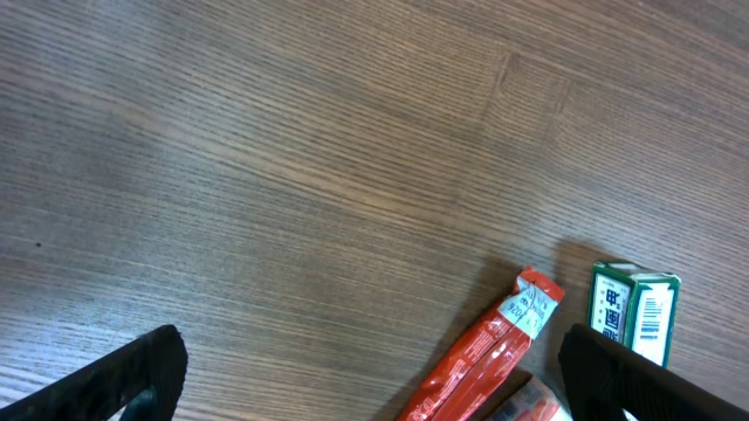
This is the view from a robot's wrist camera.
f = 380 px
Estimate how far the green snack packet at column 633, row 290 sits to the left or right of the gripper tips. Use m. Digits only. Count left as positive.
Answer: -0.128
What's the fingertip-to-target distance if the target is the slim red packet at column 487, row 351? Use m. Digits only.
Answer: 0.123
How far forward is the green snack packet at column 633, row 290, measured from the fingertips along where the gripper points? Use m. Digits only.
Answer: 0.080
